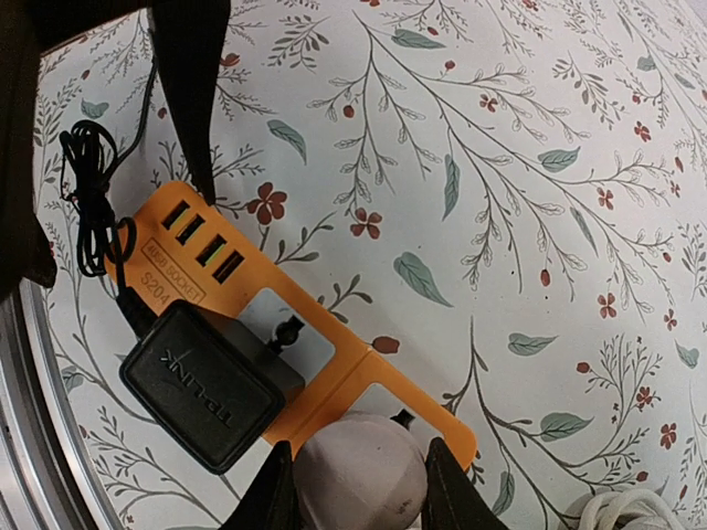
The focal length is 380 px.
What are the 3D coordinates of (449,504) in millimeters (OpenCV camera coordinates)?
(18, 47, 62)

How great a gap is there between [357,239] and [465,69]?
0.126m

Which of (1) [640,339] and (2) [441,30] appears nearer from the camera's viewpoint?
(1) [640,339]

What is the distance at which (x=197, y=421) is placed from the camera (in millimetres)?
73

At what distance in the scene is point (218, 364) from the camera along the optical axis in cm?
7.6

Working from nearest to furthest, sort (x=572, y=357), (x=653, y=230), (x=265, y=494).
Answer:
1. (x=265, y=494)
2. (x=572, y=357)
3. (x=653, y=230)

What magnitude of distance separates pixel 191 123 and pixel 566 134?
0.199m

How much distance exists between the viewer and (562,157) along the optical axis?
0.611 ft

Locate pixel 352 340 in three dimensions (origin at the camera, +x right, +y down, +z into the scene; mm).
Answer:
(-1, 26, 126)

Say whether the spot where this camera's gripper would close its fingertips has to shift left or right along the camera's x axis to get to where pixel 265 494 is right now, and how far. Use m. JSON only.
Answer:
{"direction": "left", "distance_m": 0.019}

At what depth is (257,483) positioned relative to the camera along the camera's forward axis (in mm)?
68

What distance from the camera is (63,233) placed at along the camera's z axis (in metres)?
0.160

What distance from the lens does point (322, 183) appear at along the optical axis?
6.81 inches

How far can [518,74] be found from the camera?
0.200 meters

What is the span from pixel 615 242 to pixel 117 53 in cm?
33.0

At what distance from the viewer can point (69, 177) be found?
0.549 feet

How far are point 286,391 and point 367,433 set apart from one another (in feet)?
0.075

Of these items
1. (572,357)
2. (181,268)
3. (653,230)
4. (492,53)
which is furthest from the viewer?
(492,53)

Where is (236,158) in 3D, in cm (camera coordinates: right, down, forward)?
(-5.8, -5.1, 17.4)

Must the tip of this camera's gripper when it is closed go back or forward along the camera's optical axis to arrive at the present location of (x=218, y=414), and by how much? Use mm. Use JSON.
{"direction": "back", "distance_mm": 20}

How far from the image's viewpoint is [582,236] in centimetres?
17.5

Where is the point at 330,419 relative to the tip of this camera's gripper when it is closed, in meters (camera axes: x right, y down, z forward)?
(-0.009, 0.000, 0.026)

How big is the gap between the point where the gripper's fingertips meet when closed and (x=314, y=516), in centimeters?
2.3

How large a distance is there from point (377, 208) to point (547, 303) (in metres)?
0.094

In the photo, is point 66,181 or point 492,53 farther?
point 492,53

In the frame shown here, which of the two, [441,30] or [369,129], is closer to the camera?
[369,129]

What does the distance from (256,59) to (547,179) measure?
6.93 inches
